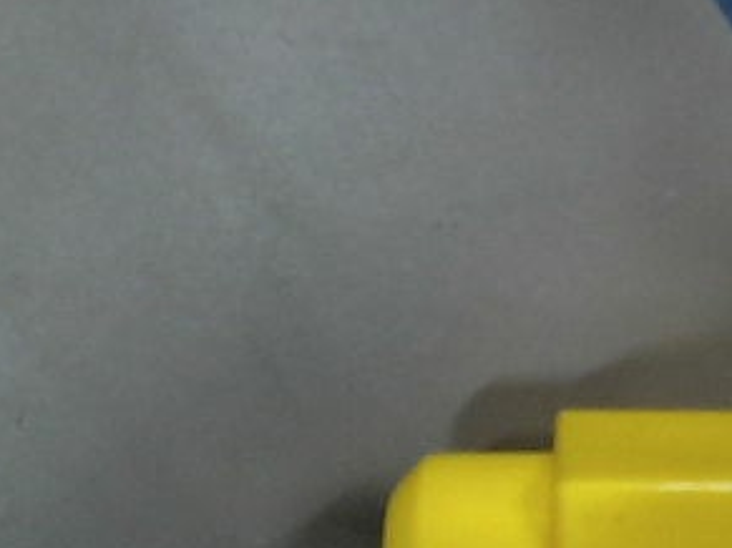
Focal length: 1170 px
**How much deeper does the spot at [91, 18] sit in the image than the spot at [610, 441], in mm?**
25

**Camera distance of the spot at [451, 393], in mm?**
170

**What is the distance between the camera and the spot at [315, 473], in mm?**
175

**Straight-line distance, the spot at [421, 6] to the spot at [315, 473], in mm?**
69

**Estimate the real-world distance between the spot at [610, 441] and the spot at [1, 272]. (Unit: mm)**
90

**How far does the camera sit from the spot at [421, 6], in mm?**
161

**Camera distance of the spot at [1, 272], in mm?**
175

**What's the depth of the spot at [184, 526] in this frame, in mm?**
179

